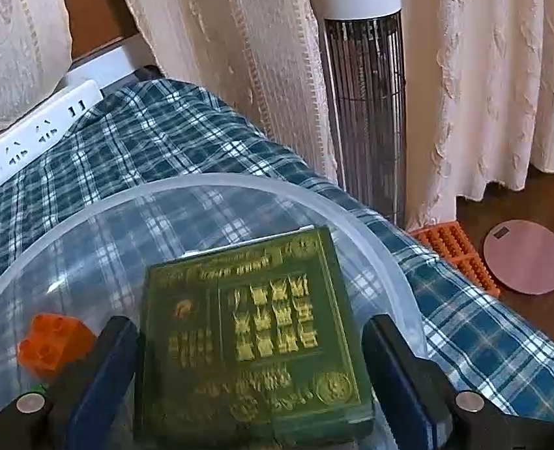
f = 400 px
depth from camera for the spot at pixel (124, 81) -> 49.1 centimeters.
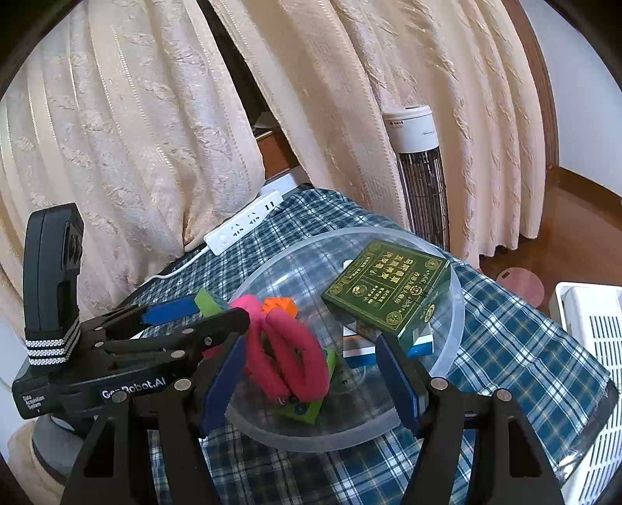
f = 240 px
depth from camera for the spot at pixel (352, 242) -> 27.6 centimeters.
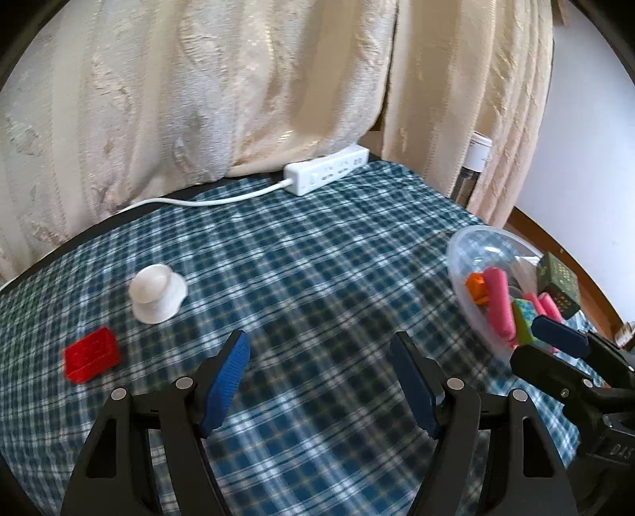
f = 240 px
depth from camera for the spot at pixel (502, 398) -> 6.2 centimeters.
